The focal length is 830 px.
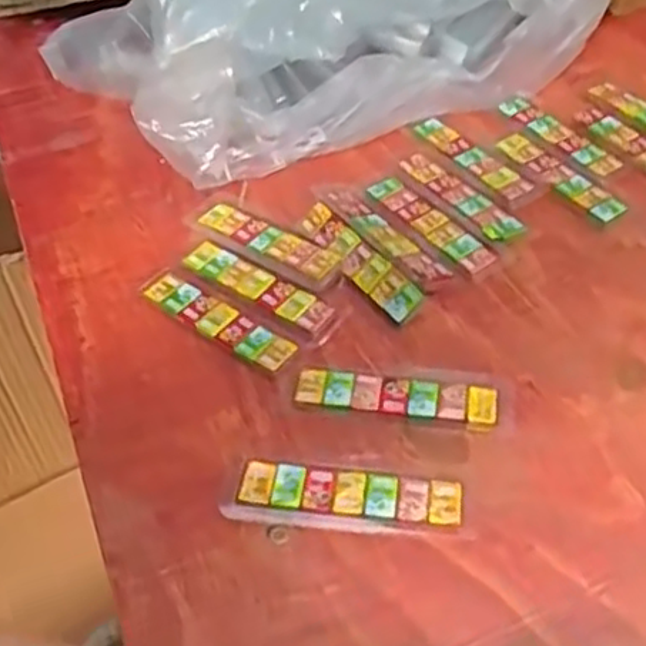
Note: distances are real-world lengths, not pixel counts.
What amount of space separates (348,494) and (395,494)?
0.084 ft

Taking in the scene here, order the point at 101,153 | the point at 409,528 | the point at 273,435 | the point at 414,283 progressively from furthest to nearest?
1. the point at 101,153
2. the point at 414,283
3. the point at 273,435
4. the point at 409,528

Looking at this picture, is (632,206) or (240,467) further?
(632,206)

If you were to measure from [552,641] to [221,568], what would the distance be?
0.168 m

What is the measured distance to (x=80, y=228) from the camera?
63.5cm

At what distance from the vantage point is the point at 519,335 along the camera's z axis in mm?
536

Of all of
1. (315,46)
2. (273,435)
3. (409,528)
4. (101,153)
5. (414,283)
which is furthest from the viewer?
(101,153)

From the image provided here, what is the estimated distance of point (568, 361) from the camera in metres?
0.522

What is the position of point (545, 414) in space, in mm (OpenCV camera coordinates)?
(132, 53, 499)

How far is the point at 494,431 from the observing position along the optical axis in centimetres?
48.9

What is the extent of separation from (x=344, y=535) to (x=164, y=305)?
0.682ft

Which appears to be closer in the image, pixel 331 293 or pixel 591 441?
pixel 591 441

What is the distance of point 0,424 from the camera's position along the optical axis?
83.2 cm

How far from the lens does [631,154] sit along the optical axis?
25.71 inches

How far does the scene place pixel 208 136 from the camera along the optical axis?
2.019ft

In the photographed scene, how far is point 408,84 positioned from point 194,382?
33.7 centimetres

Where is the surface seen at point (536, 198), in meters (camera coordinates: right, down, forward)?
(0.161, -0.094, 0.621)

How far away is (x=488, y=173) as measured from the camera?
64.3cm

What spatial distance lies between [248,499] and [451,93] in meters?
0.429

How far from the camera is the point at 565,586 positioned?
0.429 meters

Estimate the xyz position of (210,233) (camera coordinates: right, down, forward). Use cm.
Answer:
(-8.3, -6.7, 61.0)

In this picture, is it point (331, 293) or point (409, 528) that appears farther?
point (331, 293)

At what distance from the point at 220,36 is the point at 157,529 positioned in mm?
327
